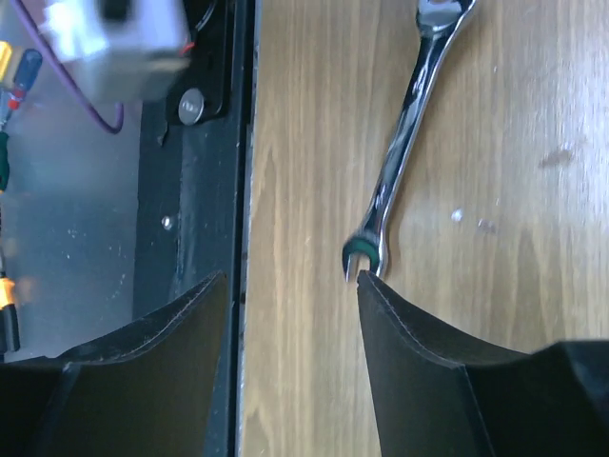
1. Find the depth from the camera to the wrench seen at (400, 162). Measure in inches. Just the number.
8.3
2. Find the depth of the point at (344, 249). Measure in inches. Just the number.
9.3
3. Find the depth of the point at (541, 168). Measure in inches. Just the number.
7.1
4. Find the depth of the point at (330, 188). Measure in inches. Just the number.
9.6
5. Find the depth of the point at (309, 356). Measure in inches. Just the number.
9.7
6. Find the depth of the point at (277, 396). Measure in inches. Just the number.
10.2
